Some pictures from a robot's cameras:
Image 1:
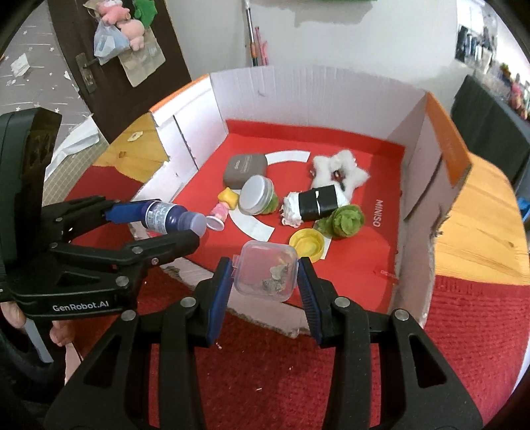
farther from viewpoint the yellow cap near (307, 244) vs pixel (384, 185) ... Pixel (384, 185).
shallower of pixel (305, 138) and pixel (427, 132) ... Pixel (427, 132).
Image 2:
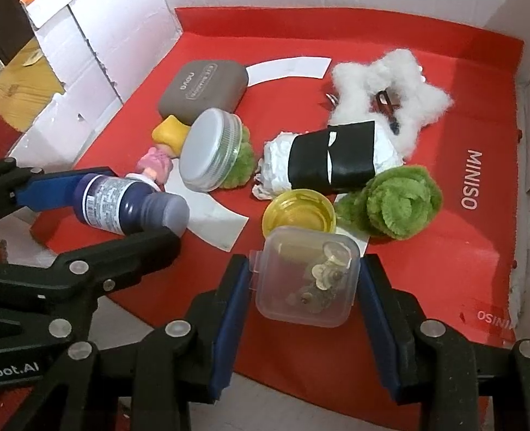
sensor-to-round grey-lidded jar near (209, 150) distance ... 15 cm.
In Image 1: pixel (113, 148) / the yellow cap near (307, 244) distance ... 56 cm.
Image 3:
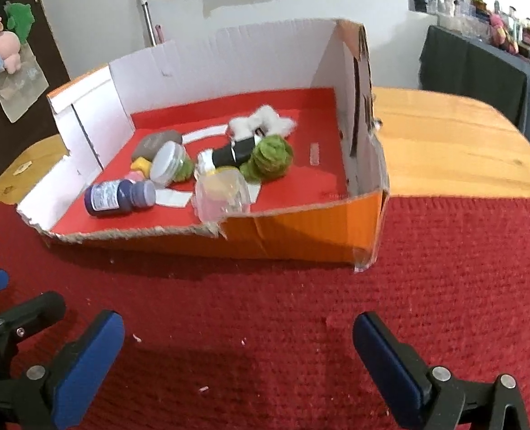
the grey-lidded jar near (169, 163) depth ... 21 cm.
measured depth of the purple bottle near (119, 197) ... 19 cm.
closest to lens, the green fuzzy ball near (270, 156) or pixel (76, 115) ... The green fuzzy ball near (270, 156).
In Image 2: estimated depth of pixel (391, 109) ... 15 cm.
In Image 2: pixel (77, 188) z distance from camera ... 15 cm.
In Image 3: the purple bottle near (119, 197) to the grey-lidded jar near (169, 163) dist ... 5 cm.
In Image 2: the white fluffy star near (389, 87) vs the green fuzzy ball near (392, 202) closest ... The green fuzzy ball.
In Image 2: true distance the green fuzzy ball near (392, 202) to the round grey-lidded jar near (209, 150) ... 8 cm.
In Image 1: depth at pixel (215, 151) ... 29 cm.
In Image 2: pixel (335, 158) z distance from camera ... 14 cm.
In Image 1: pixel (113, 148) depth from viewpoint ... 43 cm.
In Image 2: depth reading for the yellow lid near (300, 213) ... 14 cm.
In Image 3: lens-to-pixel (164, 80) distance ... 29 cm.
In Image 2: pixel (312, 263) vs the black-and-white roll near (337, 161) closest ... Pixel (312, 263).
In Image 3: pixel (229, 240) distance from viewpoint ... 13 cm.
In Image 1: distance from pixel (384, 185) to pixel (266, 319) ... 19 cm.
